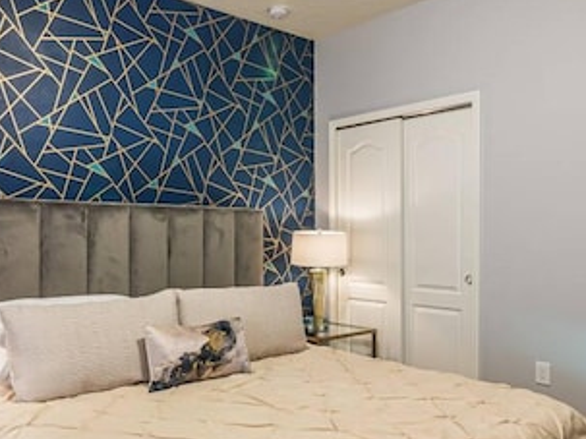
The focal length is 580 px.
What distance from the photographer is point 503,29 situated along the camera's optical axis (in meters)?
3.46

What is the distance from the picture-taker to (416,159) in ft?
12.7

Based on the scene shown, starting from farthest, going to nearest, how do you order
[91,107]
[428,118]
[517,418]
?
[428,118]
[91,107]
[517,418]

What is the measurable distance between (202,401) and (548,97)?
2.46m

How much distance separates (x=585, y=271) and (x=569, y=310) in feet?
0.72

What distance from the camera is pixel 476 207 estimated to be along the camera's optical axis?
357 cm

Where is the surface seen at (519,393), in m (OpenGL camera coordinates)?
(0.84, -0.66, -2.24)

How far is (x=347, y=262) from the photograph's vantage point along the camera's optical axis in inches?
160

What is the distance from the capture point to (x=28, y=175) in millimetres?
2942

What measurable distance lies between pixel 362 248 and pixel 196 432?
2639 mm

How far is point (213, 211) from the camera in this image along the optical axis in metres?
3.48

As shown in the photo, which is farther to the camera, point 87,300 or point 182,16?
point 182,16

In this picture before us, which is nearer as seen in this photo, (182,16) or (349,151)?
(182,16)

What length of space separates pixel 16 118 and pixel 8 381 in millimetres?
1400

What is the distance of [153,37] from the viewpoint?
350 centimetres

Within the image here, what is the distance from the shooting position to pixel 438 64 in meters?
3.76

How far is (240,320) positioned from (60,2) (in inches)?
76.9

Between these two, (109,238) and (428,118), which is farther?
(428,118)

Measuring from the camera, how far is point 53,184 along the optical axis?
3.03 meters

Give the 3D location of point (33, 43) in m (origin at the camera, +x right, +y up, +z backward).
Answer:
(-1.36, 0.91, -2.98)

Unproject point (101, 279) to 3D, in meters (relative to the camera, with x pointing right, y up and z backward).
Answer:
(-0.99, -0.31, -2.92)

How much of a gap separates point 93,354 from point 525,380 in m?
2.39

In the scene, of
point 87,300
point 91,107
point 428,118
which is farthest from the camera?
point 428,118
